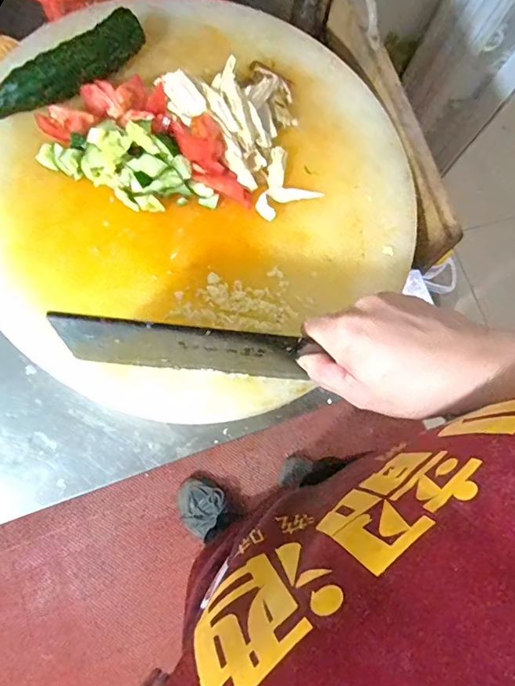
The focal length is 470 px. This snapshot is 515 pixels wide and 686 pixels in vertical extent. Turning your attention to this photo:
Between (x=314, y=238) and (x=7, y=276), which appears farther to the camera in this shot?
(x=314, y=238)

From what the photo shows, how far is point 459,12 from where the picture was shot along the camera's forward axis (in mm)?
873

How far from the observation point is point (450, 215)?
0.45m

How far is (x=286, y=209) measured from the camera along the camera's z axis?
44.2cm

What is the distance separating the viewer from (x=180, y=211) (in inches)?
16.93

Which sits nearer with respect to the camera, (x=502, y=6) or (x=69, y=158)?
(x=69, y=158)

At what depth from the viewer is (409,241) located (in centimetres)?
44.6

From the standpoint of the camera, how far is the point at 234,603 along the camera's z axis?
0.19 metres

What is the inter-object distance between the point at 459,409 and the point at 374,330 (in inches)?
2.54

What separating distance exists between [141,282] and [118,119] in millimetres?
144

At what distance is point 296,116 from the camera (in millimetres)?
465

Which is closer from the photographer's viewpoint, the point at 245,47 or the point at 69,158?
the point at 69,158

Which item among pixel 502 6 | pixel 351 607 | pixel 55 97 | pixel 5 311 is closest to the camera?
pixel 351 607

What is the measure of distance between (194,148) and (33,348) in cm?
21.2

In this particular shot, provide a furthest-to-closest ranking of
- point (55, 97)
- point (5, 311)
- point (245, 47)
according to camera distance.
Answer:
point (245, 47), point (55, 97), point (5, 311)

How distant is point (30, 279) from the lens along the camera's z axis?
0.39m

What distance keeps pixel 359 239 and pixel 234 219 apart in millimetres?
119

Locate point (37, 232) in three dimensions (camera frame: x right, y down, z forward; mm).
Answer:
(-185, -93, 404)

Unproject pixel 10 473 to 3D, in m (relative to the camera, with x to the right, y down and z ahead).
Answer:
(-0.218, 0.115, 0.410)

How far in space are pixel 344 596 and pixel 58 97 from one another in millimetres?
449

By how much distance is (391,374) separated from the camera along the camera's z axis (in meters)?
0.27

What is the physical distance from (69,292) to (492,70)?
948 millimetres

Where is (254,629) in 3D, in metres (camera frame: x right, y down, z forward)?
(-0.001, 0.106, 0.167)
